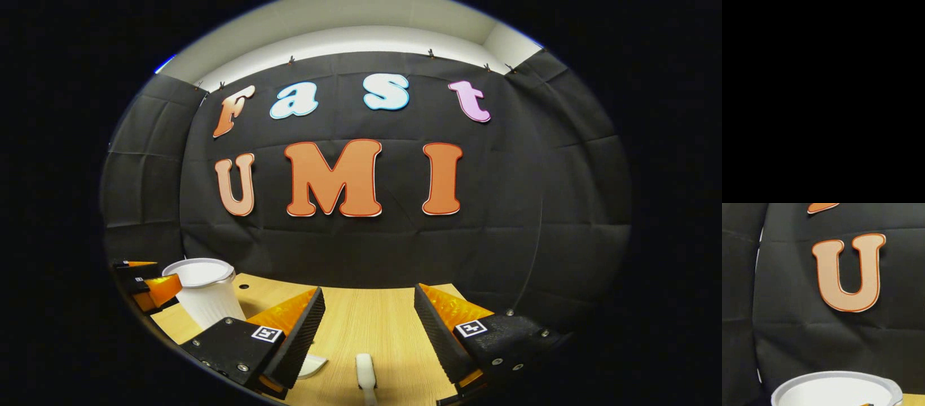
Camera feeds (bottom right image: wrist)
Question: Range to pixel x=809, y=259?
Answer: Its depth is about 77.5 centimeters.

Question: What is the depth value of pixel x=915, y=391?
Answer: The camera is 57.7 centimeters from pixel x=915, y=391.

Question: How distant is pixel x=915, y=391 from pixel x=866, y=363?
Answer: Just about 20.1 centimeters.

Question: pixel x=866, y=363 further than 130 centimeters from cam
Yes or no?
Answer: no

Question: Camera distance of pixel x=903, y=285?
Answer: 57.5 centimeters.

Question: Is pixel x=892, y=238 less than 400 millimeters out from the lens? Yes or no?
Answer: no

